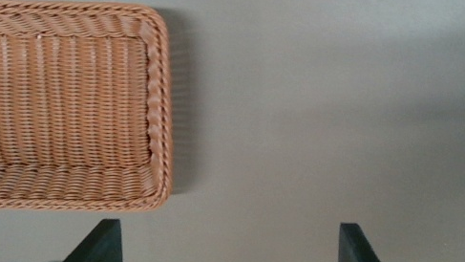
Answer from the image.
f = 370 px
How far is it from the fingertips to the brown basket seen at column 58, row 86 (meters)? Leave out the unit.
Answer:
0.403
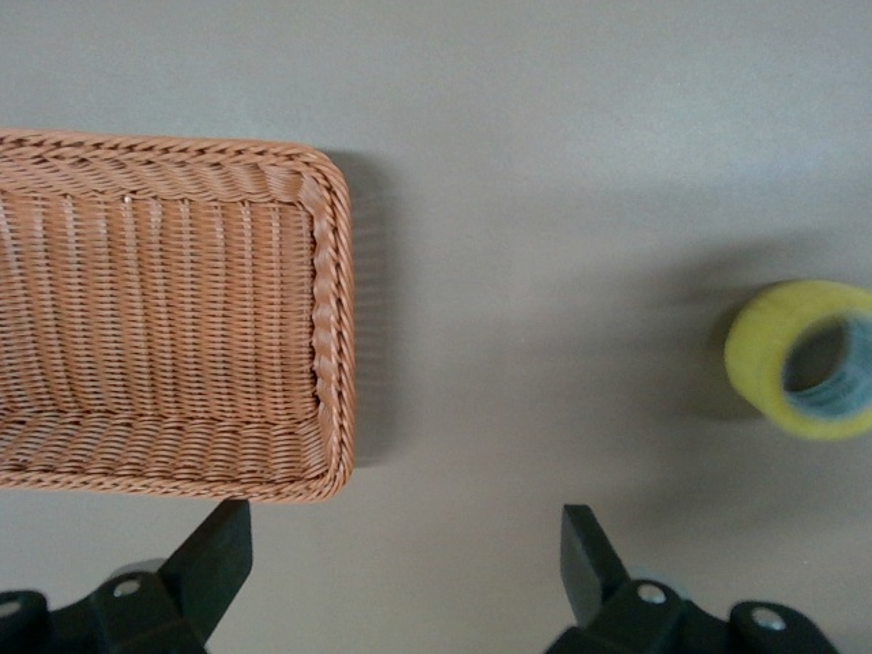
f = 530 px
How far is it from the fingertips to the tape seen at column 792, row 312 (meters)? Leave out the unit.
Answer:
0.338
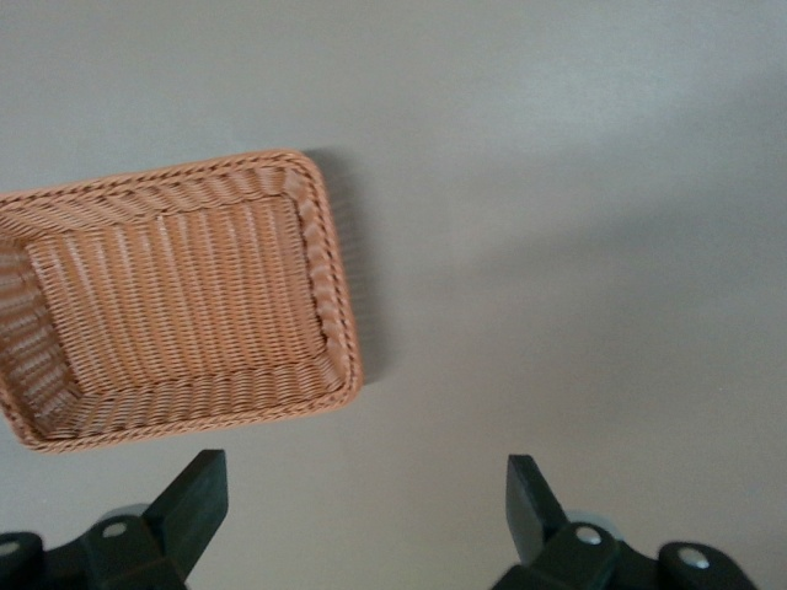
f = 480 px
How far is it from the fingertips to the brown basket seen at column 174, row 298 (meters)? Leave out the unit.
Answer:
0.395
